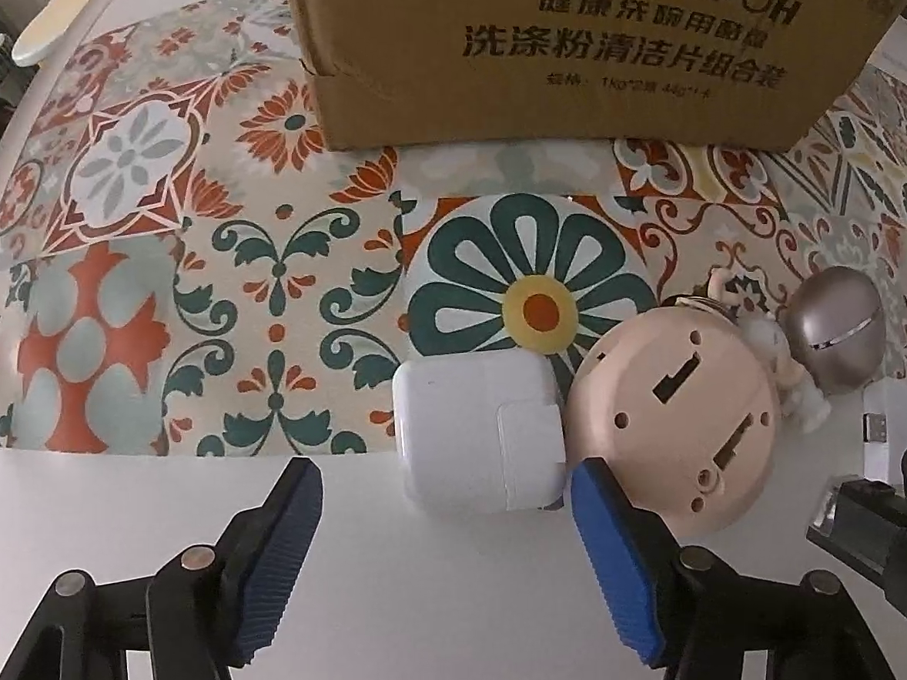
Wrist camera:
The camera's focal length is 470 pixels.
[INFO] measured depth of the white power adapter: 12 cm.
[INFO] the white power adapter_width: 4 cm.
